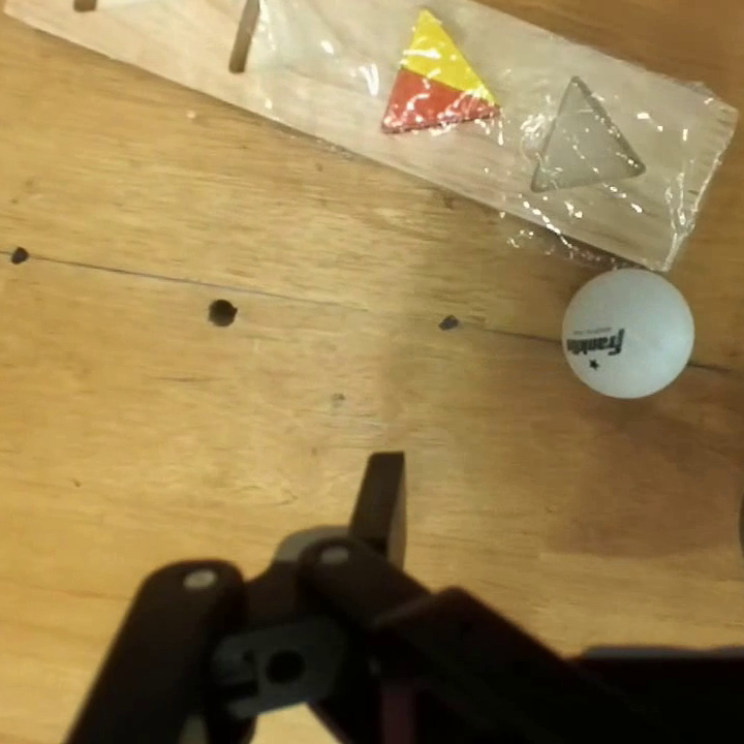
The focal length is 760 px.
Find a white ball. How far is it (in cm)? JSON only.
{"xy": [626, 334], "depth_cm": 21.8}
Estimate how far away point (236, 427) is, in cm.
26.5
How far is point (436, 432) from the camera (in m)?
0.26
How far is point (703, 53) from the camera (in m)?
0.24
